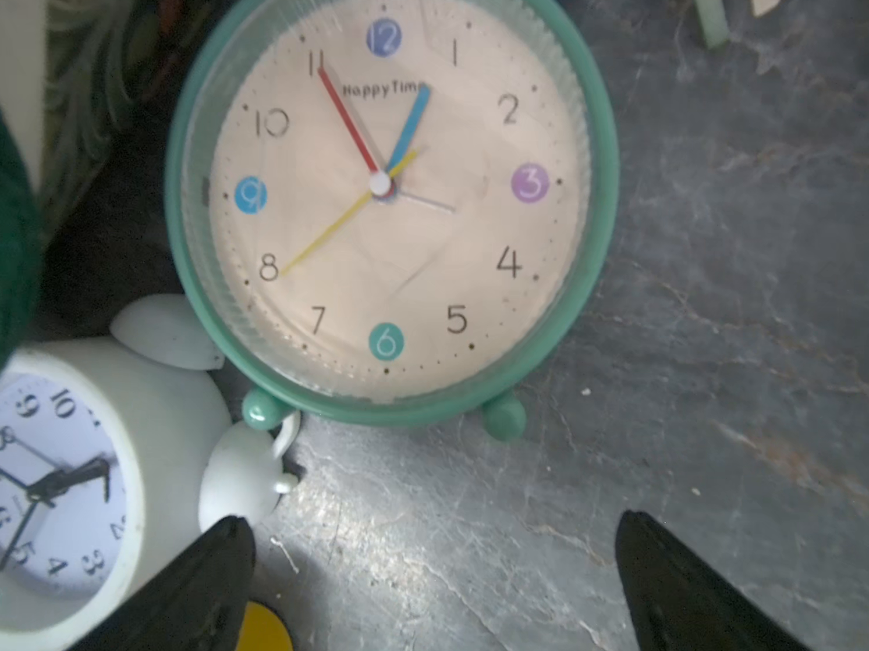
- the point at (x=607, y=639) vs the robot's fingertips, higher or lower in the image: Lower
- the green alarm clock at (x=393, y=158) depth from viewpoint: 112 millimeters
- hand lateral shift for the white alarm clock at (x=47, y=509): Left by 122 millimeters
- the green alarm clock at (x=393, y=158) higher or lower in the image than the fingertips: Higher
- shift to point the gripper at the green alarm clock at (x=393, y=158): Left by 13 millimeters, up by 74 millimeters
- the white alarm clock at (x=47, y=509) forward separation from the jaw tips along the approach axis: 20 millimeters
